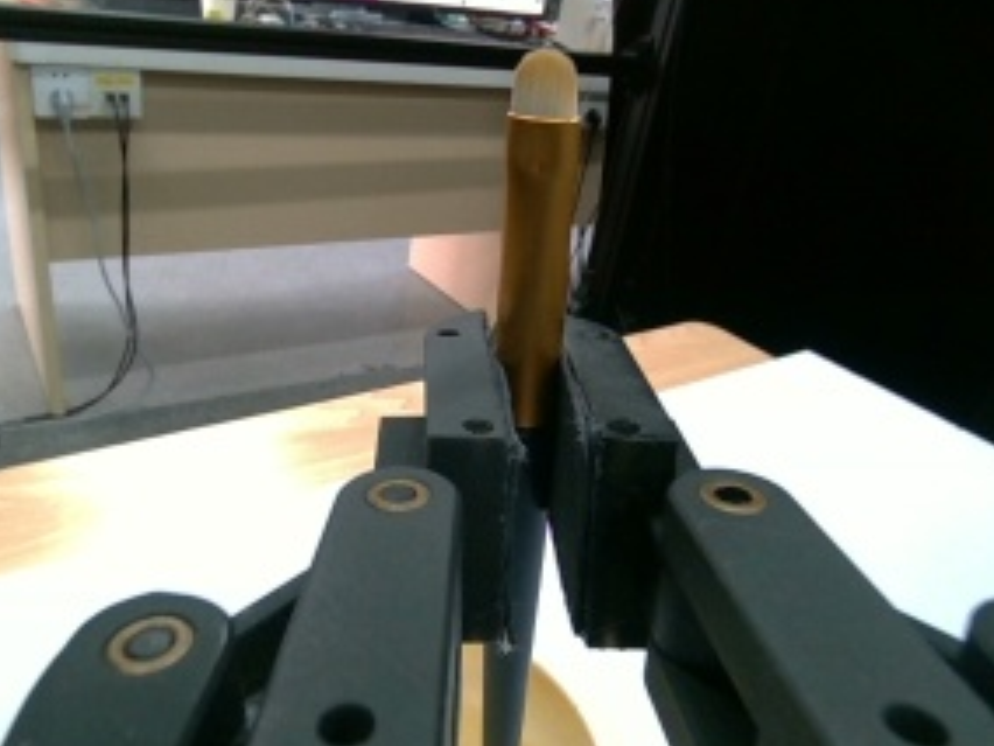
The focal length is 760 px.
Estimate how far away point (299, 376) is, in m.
1.793
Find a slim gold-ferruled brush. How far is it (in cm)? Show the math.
Pixel: (547, 82)
Edges: (525, 425), (550, 51)
Span in the image = √((550 − 525)² + (425 − 51)²) = 375 px
Physical span ≈ 4.6 cm
Distance = focal length × physical span / span in the image = 760 × 4.6 / 375 = 9.3 cm
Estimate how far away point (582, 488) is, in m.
0.082
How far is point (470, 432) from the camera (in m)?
0.080
